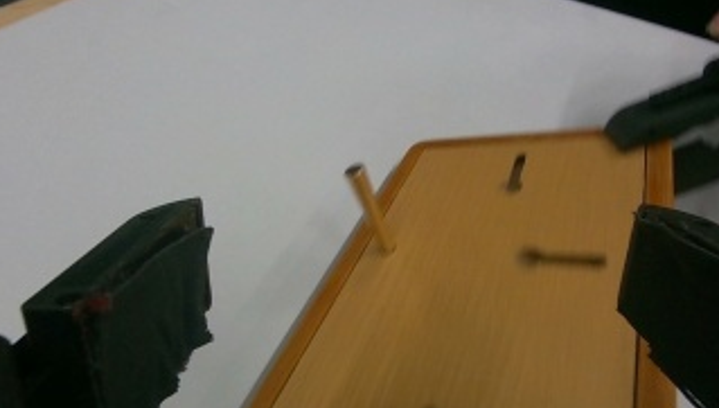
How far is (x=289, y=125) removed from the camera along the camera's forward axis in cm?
29.2

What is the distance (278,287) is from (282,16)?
0.247m

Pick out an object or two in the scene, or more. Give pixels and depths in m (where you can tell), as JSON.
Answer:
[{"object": "board", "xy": [490, 312], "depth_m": 0.172}, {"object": "peg", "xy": [370, 208]}]

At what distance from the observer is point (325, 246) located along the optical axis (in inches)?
9.16

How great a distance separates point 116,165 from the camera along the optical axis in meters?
0.254

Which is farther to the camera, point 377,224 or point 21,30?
point 21,30

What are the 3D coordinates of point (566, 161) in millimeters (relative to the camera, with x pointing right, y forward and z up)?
(93, 217, 19)

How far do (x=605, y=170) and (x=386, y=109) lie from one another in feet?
0.478

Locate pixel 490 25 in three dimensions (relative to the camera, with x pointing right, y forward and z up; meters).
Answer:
(0.111, 0.412, 0.150)

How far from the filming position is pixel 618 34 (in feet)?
1.412

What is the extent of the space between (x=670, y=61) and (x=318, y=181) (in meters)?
0.339

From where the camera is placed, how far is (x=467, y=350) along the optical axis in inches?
6.45

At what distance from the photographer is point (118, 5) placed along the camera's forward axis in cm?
36.6

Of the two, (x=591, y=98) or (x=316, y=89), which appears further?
(x=591, y=98)

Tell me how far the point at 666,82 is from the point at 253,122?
0.324m

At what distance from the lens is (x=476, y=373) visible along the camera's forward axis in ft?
0.513

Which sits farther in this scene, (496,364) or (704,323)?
(496,364)

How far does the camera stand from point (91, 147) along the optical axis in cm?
26.0
